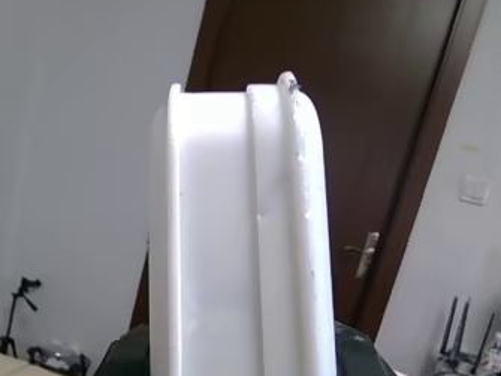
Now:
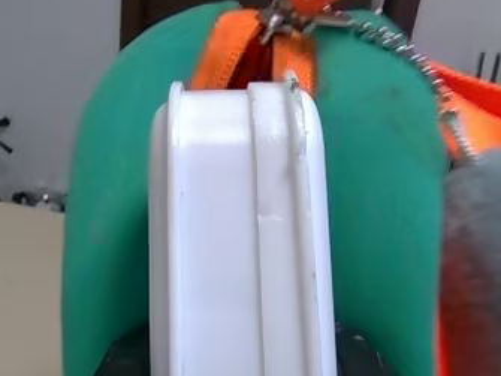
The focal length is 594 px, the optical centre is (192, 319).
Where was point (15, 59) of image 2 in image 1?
[58, 235]
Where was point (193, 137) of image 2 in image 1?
moved
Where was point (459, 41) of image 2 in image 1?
[439, 284]
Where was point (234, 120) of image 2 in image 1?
moved
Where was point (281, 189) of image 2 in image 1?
moved
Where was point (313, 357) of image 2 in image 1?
moved
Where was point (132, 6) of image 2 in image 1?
hidden
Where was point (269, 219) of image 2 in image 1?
moved
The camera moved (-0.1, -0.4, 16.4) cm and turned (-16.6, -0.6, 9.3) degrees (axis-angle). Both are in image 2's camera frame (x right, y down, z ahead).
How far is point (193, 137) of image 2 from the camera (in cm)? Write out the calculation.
Match in image 1: it moved, so can't triangulate
Depth ≈ 9.8 cm
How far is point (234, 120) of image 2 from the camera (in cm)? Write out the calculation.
Match in image 1: it moved, so can't triangulate
Depth ≈ 10.0 cm
